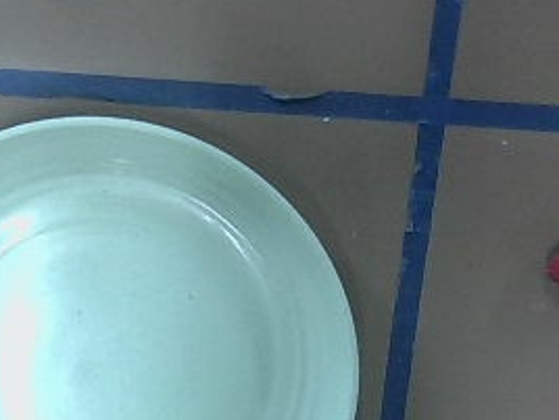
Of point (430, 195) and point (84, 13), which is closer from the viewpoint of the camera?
point (84, 13)

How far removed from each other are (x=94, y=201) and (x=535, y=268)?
0.174 meters

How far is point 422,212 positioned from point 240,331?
3.30 inches

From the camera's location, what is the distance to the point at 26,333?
14.58 inches

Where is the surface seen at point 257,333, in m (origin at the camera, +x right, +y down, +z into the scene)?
(-0.008, 0.048, 0.378)

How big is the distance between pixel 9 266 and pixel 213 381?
0.300ft

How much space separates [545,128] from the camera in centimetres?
38.6

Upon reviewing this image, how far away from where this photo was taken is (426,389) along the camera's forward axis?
0.399 metres

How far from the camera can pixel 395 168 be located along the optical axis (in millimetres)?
383

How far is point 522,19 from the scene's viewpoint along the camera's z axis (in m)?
0.379

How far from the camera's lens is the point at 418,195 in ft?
1.264

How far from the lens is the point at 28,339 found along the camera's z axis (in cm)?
37.1

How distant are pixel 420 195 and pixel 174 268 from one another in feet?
0.324

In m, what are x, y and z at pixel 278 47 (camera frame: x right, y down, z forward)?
(-0.001, -0.059, 0.371)

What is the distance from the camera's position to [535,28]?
1.244ft

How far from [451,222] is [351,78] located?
0.068 m

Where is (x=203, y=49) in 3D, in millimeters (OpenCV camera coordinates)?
(-29, -59, 368)

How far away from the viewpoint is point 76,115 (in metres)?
0.367

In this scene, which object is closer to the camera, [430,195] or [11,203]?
[11,203]

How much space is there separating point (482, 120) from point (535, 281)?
0.067 m
